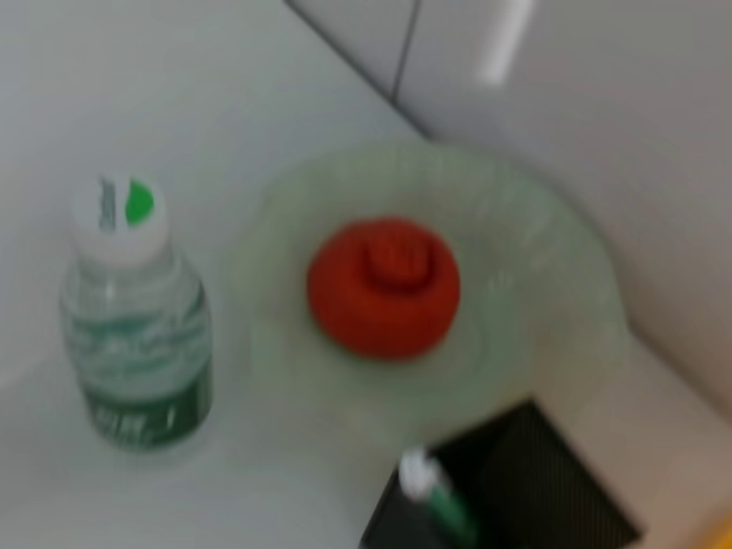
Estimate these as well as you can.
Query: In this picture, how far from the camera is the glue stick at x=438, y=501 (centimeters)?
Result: 31.4 centimeters
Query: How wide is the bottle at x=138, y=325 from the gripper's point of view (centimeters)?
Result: 5.6 centimeters
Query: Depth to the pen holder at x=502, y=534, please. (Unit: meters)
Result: 0.392 meters
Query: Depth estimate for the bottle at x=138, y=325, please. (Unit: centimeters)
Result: 29.6 centimeters
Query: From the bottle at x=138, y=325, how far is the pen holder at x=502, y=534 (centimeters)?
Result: 20.9 centimeters
